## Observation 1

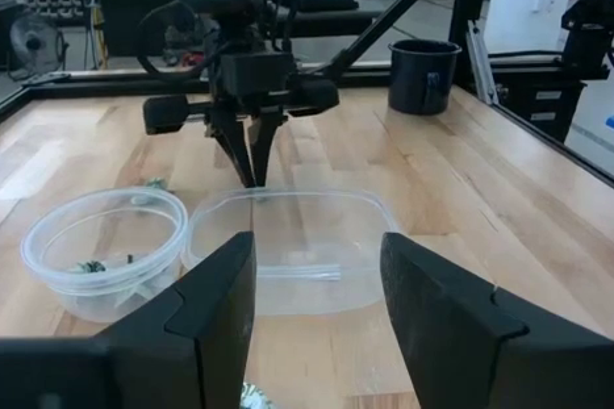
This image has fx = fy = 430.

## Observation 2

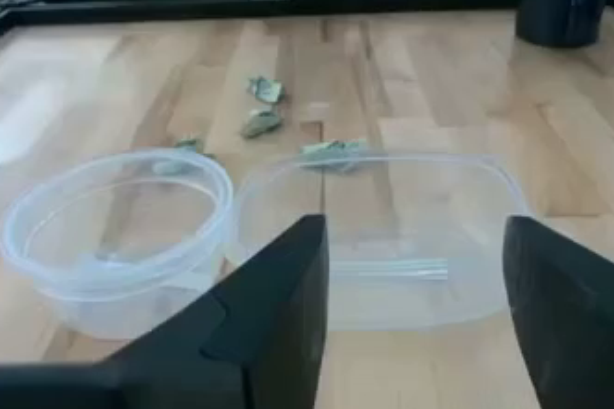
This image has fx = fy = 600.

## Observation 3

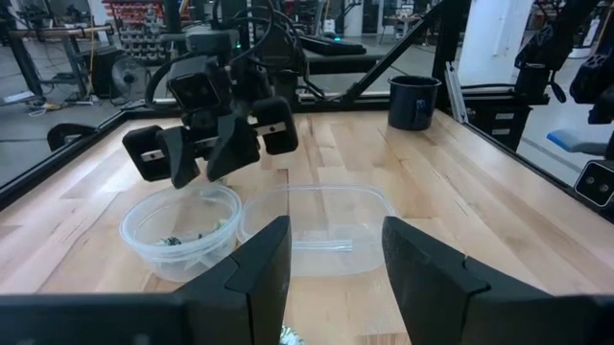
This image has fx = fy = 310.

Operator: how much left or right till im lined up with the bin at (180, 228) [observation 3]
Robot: Left 17.6 centimeters
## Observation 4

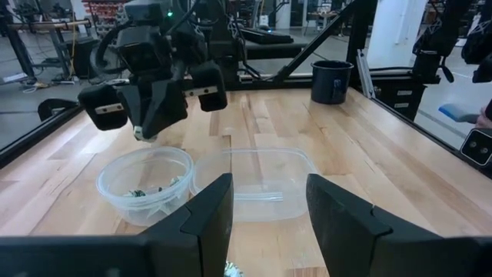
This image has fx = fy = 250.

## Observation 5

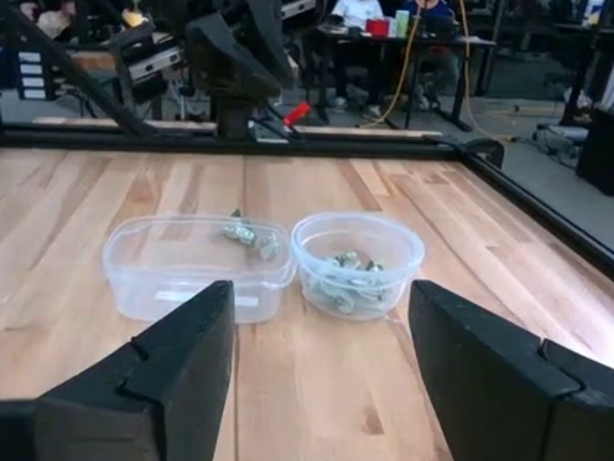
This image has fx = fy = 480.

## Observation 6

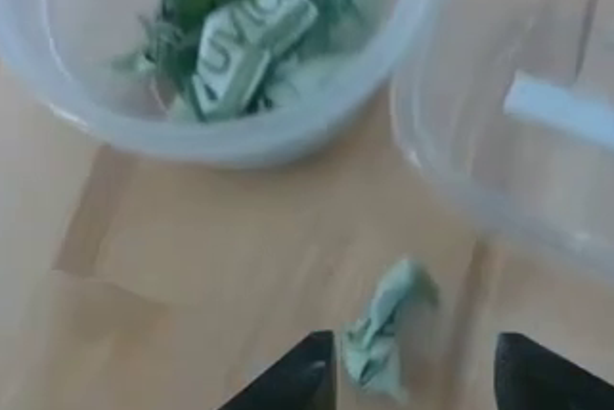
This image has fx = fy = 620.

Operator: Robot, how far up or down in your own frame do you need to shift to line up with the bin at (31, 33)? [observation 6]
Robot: Up 5.4 centimeters
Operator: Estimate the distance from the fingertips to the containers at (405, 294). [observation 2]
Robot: 25.2 centimeters
